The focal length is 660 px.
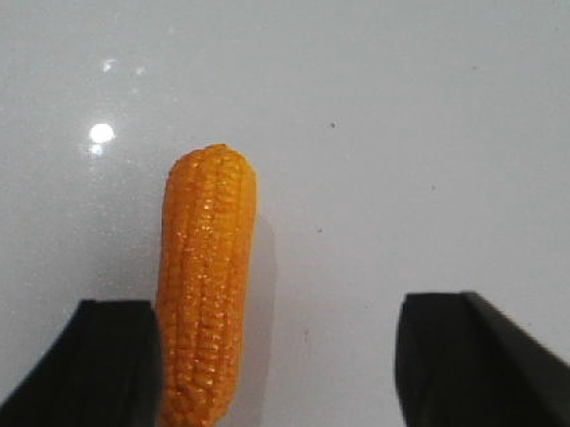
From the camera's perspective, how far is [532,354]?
9.3cm

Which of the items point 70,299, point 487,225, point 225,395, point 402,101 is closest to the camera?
point 225,395

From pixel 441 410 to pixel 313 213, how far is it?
258 millimetres

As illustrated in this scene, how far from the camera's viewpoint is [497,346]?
97mm

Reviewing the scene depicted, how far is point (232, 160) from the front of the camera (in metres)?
0.313

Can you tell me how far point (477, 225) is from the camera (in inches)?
13.82

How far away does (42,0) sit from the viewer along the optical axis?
15.60 inches

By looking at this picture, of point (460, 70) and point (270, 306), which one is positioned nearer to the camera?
point (270, 306)

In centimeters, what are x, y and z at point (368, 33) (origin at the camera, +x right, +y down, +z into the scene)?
(5.1, -11.0, 39.8)

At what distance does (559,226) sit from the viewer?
1.159 feet

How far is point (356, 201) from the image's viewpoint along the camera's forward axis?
0.353 meters

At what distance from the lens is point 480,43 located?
399 millimetres

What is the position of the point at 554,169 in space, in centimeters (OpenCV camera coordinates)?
(14.6, -2.5, 36.7)

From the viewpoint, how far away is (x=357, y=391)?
0.315m

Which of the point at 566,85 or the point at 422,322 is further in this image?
the point at 566,85

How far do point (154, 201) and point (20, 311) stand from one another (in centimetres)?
8.3

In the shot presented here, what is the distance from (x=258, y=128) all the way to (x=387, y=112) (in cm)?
7.4

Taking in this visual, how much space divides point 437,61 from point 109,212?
8.20 inches

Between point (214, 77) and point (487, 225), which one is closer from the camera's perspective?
point (487, 225)

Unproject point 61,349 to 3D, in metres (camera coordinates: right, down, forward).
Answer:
(-0.032, 0.020, 0.097)

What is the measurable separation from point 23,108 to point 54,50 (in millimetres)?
42

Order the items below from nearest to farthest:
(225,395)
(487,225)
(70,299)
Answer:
(225,395)
(70,299)
(487,225)

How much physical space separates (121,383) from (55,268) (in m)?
0.257
